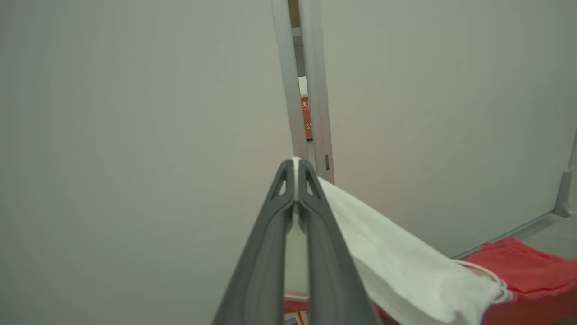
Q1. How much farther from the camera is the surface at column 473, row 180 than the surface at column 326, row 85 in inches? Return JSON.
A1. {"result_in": 5.4}

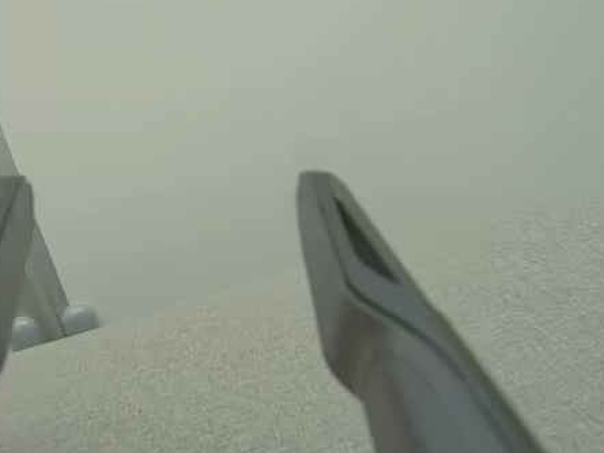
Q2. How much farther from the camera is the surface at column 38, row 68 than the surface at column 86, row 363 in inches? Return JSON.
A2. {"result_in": 8.3}

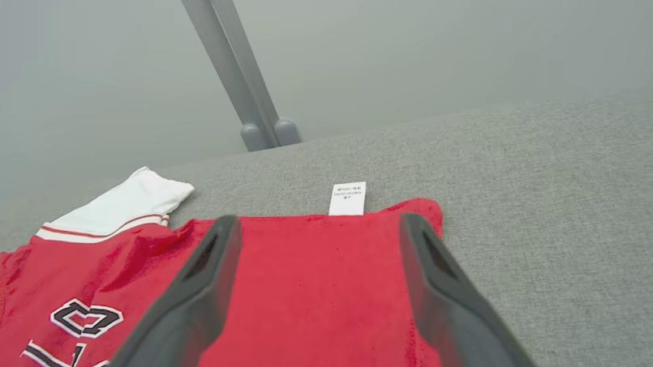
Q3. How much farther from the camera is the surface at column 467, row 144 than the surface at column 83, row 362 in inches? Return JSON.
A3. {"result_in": 3.8}

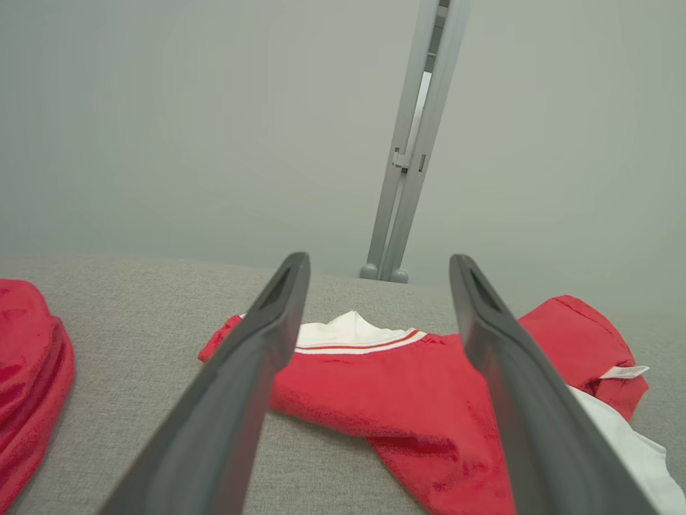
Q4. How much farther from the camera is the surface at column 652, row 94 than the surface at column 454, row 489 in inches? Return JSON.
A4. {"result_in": 16.5}

